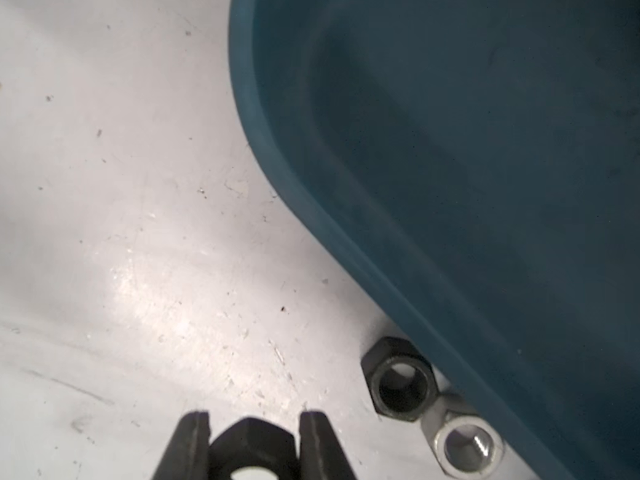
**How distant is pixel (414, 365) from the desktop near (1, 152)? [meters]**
I get 0.174 m.

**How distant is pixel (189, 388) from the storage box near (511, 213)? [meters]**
I get 0.136 m.

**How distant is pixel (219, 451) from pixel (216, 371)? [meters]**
I get 0.077 m.

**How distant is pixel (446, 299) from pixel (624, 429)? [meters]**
I get 0.078 m.

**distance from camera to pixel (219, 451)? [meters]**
Close to 0.090 m.

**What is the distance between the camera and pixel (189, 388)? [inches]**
Roughly 6.5 in.

